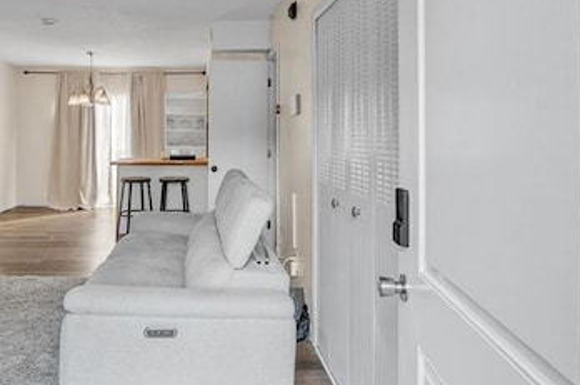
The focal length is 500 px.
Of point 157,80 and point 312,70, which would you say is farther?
point 157,80

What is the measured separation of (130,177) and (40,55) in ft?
7.29

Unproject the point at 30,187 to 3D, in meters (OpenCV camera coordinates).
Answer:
(-4.28, -0.08, 7.70)

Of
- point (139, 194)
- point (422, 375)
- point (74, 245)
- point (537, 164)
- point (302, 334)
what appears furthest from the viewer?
point (139, 194)

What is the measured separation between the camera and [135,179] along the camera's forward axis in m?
5.96

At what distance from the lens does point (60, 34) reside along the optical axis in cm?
502

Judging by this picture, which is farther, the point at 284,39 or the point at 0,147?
the point at 0,147

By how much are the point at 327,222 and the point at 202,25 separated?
298cm

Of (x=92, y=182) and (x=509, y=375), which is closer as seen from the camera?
(x=509, y=375)

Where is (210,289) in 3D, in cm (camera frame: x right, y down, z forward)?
(-34, 40, 211)

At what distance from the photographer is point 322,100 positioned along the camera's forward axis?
9.02 ft

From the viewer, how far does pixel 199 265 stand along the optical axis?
2186 millimetres

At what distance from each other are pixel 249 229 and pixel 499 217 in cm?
153

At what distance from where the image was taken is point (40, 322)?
3.08 meters

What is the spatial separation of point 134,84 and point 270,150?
13.3ft

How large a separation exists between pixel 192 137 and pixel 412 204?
7437 millimetres

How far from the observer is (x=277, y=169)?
14.5ft

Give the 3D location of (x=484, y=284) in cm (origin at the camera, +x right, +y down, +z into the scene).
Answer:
(26, 12, 74)

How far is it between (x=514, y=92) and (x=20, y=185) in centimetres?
846

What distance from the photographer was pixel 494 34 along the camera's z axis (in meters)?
0.68

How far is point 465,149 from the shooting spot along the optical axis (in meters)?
0.78

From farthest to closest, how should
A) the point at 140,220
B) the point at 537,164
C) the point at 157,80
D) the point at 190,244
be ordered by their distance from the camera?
the point at 157,80 → the point at 140,220 → the point at 190,244 → the point at 537,164

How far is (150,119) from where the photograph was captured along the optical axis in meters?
7.85
